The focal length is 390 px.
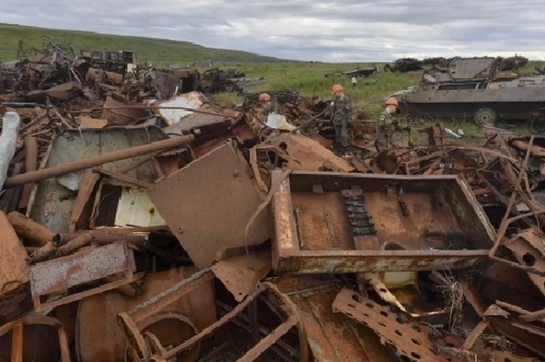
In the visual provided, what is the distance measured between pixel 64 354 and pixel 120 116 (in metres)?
4.30

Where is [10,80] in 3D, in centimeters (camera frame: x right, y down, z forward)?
(-818, -315, 1203)

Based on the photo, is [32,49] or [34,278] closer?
[34,278]

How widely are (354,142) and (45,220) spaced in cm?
550

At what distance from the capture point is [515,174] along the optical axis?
408 cm

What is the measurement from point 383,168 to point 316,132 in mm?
2873

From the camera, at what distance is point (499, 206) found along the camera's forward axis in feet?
12.9

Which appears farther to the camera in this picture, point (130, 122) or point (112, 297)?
point (130, 122)

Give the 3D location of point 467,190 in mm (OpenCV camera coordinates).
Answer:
(1686, 75, 3313)

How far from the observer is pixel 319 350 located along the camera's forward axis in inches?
92.4

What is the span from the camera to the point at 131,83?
12321 millimetres

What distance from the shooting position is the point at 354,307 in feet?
8.36

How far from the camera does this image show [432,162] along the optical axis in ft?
16.1

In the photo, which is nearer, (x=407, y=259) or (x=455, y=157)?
(x=407, y=259)

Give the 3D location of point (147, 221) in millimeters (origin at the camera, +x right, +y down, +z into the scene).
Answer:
(-1196, 379, 3733)

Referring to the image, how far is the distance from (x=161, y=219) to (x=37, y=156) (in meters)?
1.92

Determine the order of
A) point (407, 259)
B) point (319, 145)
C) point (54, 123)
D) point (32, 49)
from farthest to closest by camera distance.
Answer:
point (32, 49) → point (54, 123) → point (319, 145) → point (407, 259)

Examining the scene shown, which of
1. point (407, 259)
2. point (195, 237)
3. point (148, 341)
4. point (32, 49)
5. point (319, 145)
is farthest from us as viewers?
point (32, 49)

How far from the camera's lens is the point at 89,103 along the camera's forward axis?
31.5 ft

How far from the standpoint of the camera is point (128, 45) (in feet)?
228

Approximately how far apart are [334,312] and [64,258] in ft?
6.17

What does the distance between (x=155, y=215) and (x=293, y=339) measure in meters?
1.80

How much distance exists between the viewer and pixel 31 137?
15.2ft
